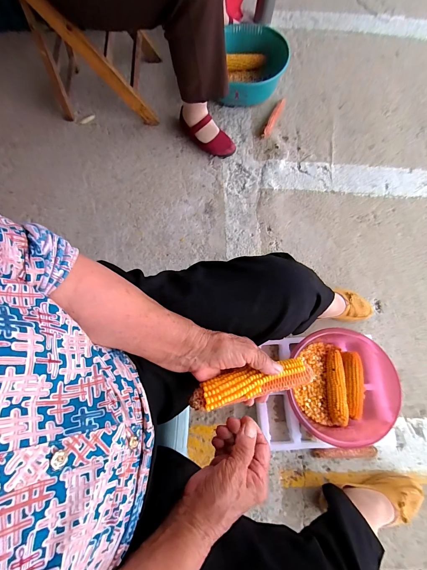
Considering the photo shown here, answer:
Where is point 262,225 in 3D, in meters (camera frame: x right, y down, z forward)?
(0.161, -0.197, 0.841)

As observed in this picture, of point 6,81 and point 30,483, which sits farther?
point 6,81

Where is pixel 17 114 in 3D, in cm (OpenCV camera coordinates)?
(-79.4, -69.1, 103.3)

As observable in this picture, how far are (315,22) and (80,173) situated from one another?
4.214 feet

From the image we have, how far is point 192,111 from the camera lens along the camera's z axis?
85.1cm

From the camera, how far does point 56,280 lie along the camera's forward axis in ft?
0.825

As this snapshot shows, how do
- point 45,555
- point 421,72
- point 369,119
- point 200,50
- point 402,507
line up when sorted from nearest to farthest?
point 45,555
point 402,507
point 200,50
point 369,119
point 421,72

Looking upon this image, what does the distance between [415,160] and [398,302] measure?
57.4 centimetres

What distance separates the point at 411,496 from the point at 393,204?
2.735 ft

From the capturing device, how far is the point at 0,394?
0.170 metres

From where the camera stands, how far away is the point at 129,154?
938 millimetres

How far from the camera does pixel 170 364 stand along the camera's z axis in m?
0.313

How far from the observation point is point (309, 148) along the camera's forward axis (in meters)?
0.929

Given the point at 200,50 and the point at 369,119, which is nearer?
the point at 200,50

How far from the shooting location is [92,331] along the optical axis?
0.907 feet

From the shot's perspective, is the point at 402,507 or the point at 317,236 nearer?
the point at 402,507

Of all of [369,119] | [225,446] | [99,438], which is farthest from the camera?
[369,119]

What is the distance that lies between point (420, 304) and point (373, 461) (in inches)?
18.27

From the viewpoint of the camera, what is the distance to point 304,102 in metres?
1.009

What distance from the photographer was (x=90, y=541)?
7.87 inches

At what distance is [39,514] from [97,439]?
0.053 m

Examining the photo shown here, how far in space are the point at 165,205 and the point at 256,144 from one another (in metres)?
0.401

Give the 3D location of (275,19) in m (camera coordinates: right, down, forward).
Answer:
(0.289, -1.244, 1.195)
